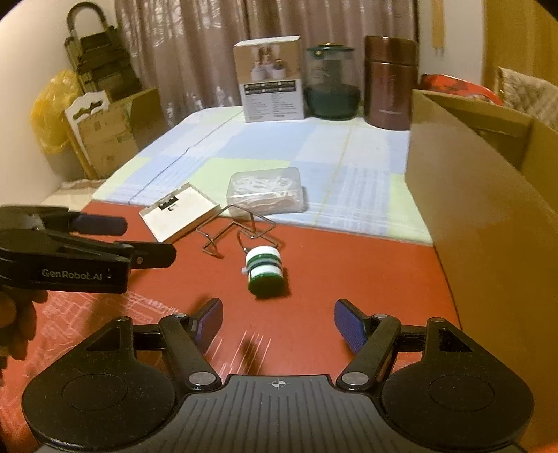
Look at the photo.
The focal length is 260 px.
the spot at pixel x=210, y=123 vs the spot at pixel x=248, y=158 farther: The spot at pixel x=210, y=123.
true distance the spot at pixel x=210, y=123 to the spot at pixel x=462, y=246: 579 mm.
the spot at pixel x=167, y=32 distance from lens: 1146 mm.
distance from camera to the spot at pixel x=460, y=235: 175 mm.
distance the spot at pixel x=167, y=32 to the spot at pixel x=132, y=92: 532 mm.
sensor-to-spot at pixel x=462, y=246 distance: 171 mm.
